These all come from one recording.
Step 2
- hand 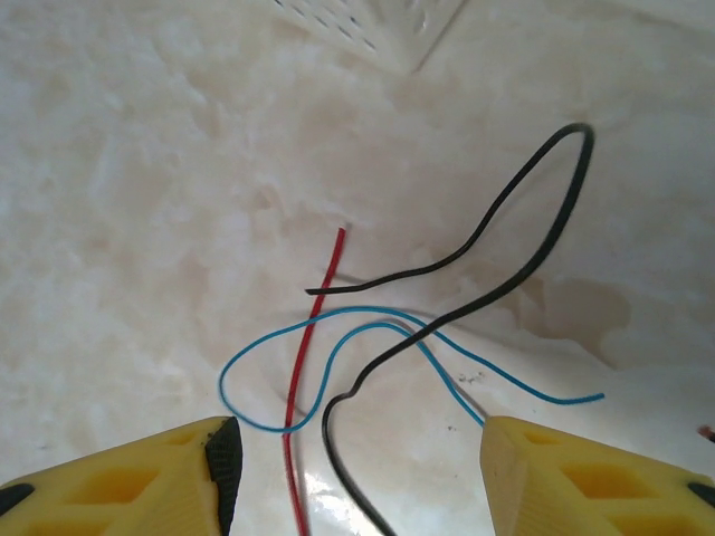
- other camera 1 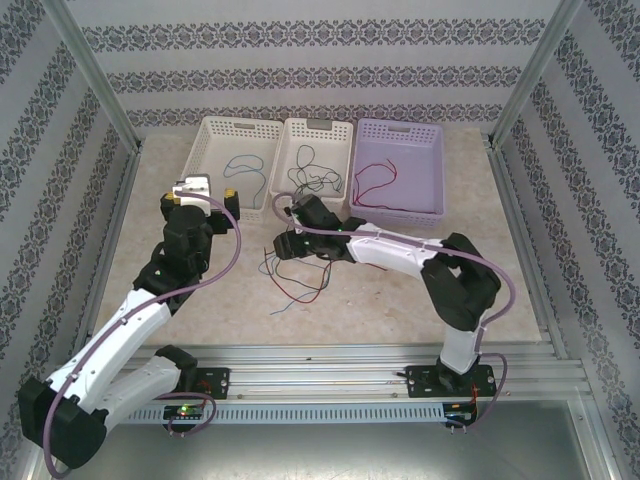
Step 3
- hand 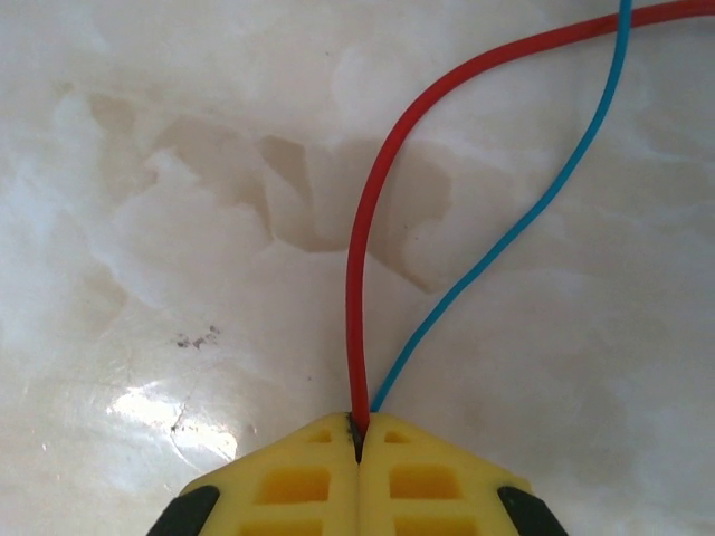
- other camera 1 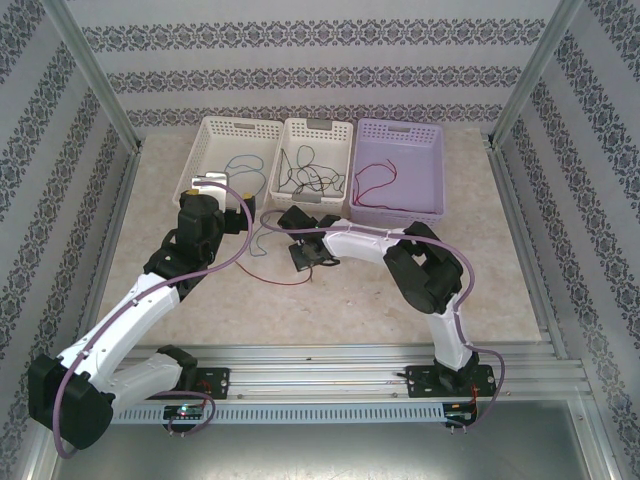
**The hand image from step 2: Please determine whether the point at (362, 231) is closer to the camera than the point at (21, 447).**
yes

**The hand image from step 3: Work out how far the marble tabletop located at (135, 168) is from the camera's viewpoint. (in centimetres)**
9.0 centimeters

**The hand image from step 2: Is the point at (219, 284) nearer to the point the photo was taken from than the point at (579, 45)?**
no

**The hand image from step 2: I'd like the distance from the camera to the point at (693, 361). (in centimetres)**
14.6 centimeters

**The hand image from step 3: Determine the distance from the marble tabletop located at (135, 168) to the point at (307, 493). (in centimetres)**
7.2 centimeters

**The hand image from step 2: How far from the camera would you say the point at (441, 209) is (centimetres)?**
18.6 centimeters

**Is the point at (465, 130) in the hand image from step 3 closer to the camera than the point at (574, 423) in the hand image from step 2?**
yes

